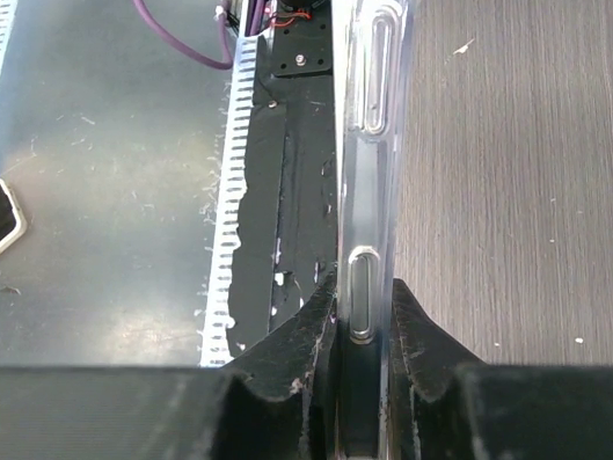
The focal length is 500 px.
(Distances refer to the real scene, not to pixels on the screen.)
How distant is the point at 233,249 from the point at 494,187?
0.819 feet

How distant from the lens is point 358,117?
0.08 metres

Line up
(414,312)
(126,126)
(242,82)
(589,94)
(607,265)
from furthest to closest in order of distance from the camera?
1. (126,126)
2. (242,82)
3. (589,94)
4. (607,265)
5. (414,312)

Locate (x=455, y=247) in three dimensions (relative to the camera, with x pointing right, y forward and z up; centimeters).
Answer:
(12.8, 41.5, -1.5)

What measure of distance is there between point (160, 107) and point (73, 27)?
192 mm

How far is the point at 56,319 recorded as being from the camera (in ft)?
1.83

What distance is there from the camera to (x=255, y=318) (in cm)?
46.9

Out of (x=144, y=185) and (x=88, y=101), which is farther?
(x=88, y=101)

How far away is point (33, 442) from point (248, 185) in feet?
1.56

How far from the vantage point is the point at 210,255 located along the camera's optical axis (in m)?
0.50

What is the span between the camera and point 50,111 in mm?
637

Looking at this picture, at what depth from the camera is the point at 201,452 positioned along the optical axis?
3.6cm

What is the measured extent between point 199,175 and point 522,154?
31.6 cm

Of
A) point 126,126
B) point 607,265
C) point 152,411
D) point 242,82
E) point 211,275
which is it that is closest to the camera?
point 152,411

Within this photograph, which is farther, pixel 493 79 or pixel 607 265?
pixel 493 79

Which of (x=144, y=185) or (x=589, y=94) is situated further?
(x=144, y=185)

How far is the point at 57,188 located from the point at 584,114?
1.818 feet

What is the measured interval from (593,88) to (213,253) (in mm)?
378

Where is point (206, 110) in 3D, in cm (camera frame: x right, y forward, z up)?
(-10.3, 54.7, 12.6)

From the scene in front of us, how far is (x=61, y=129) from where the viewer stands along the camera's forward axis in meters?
0.62

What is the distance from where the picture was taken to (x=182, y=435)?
3.5cm

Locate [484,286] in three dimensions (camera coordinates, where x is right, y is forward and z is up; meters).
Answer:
(0.148, 0.398, -0.047)

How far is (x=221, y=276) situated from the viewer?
0.49 meters
